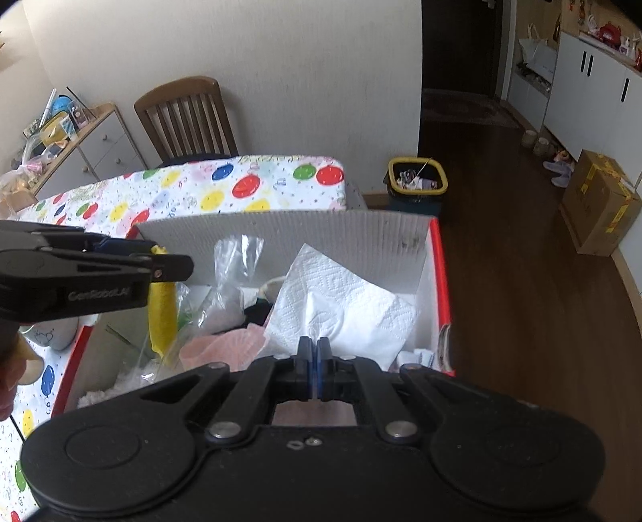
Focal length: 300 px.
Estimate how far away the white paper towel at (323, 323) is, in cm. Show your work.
Physical span ≈ 7.5 cm
Edge pixels: (277, 297), (392, 362)
Span in pixels = sqrt((392 - 277)^2 + (362 - 297)^2) = 132 px
Depth = focal length * physical span / span in pixels = 300 * 7.5 / 132 = 17.0 cm
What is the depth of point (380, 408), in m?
0.071
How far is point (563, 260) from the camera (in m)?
1.033
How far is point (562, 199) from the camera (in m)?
1.135
